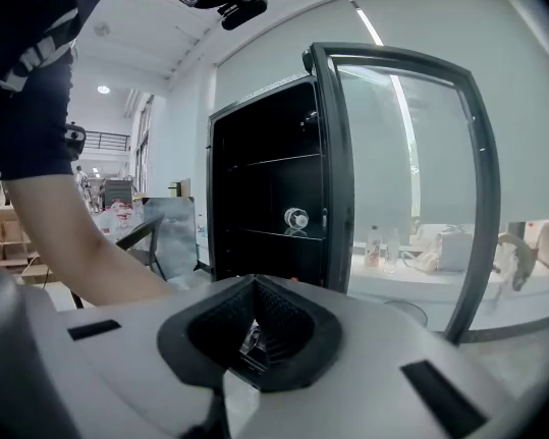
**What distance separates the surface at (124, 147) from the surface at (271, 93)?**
841.0 centimetres

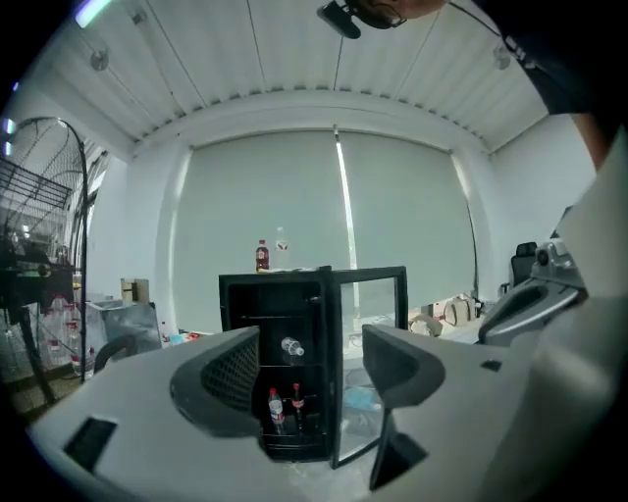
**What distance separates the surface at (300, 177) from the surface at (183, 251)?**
142.2 centimetres

